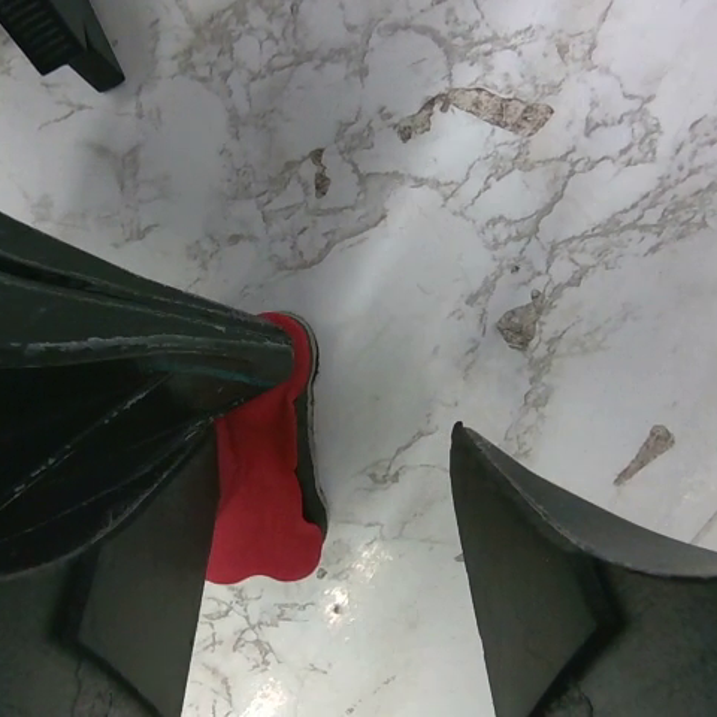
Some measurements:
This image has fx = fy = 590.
### In this image, how far are the gripper's fingertips from the small dark scribble located at (659, 441) (cm)? Leave out the unit.
9.1

